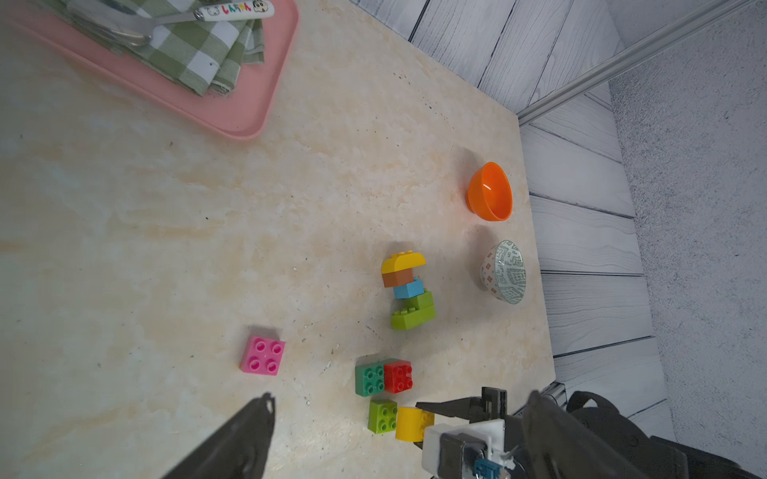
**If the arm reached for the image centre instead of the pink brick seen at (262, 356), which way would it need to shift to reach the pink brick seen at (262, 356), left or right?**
left

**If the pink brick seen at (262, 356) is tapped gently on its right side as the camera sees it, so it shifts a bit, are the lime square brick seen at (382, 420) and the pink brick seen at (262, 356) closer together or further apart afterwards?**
further apart

